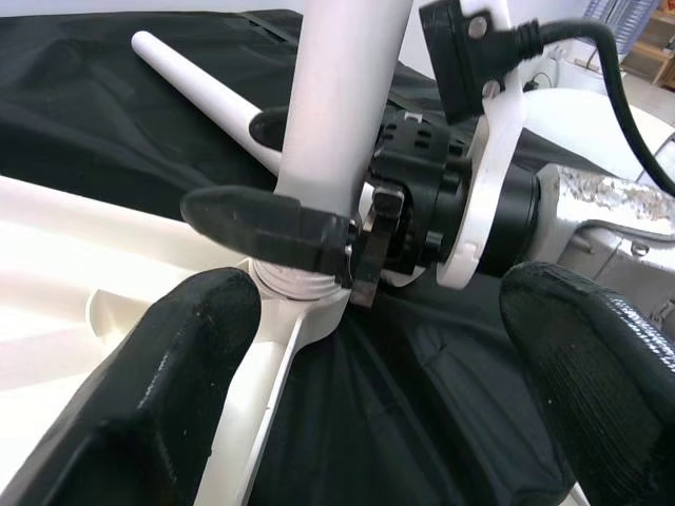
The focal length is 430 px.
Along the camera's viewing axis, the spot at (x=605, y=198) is 150 mm out.
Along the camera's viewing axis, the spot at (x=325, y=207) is 158 mm out.
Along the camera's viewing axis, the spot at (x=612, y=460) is 63 mm out.
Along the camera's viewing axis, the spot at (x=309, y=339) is 203 mm out.
